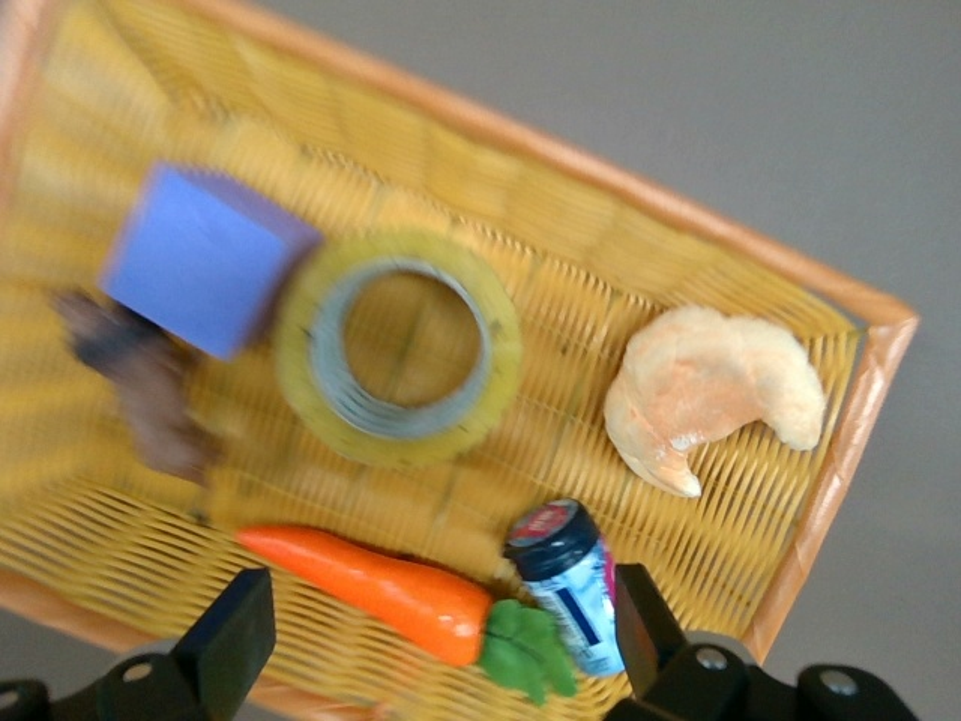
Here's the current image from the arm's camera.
Q1. What is the lateral distance, with direction, from the gripper tips to the tape at column 400, row 365, in inches? Number only. Positive means right.
A1. -1.3

Q2. What forward distance along the gripper's pointing direction separates the fingertips from the tape at column 400, row 365, in inches? Number only.
A2. 6.1

Q3. Looking at this wrist-camera photo, should the end effector go up or down to be pointed right at the tape at column 400, row 365?
A3. up

